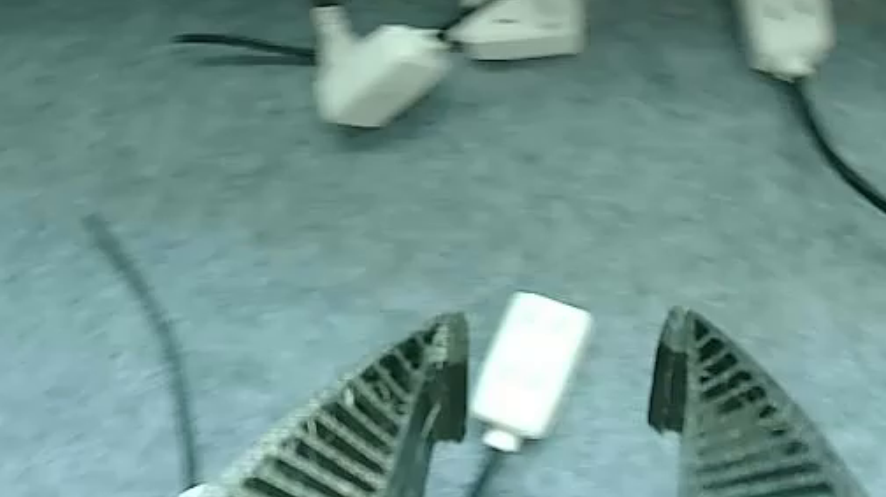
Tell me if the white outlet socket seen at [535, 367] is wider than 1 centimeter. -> Yes.
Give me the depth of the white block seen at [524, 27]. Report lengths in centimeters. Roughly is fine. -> It's roughly 35 centimeters from the lens.
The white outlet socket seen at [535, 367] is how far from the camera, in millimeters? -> Close to 300 millimeters.
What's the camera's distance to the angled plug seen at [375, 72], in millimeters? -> The depth is 341 millimeters.
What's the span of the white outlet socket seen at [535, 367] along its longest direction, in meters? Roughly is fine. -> Maybe 0.06 meters.
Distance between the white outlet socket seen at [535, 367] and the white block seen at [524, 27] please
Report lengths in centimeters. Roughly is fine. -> I'd say 15 centimeters.
